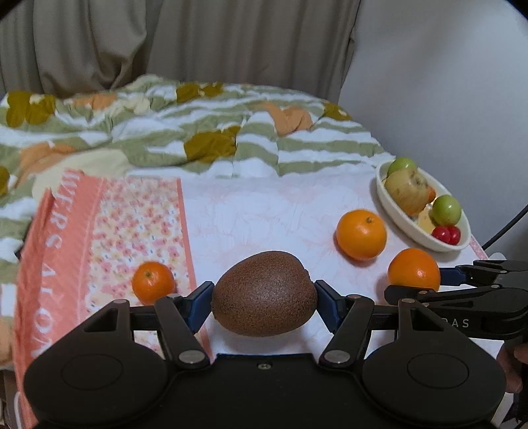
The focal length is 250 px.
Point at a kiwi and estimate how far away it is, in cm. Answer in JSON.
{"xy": [266, 295], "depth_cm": 12.6}
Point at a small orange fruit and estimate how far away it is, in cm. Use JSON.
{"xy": [360, 231], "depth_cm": 24.0}
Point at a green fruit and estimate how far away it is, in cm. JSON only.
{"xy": [446, 212], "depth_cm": 31.0}
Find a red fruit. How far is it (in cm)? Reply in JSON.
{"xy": [441, 233], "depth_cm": 29.1}
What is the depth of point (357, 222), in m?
0.244
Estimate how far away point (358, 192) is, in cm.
35.2
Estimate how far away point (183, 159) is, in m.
0.611
